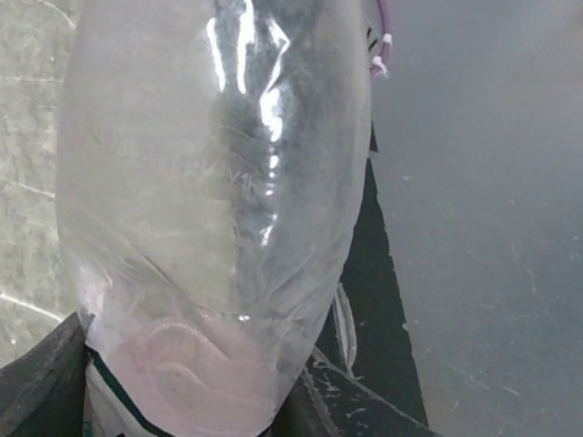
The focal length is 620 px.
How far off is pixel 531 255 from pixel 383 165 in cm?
14.6

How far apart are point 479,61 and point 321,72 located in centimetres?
58.3

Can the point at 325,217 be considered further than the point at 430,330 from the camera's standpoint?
No

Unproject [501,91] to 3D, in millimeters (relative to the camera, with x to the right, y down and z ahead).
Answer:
(196, -119, 626)

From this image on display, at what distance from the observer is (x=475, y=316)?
487mm

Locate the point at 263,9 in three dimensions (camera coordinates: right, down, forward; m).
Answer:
(-0.004, -0.029, 0.088)

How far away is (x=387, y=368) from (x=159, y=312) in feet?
1.177

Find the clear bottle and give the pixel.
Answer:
(211, 191)

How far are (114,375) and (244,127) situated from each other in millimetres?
48

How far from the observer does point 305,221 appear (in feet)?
0.311

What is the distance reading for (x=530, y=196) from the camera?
574 mm

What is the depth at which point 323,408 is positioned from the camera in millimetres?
89

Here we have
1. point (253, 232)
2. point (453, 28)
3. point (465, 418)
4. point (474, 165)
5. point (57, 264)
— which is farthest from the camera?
point (453, 28)

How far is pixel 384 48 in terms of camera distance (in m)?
0.581

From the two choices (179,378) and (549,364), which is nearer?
(179,378)

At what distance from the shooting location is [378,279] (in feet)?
1.523

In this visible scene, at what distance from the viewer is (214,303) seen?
9.3 cm

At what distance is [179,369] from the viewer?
0.315ft
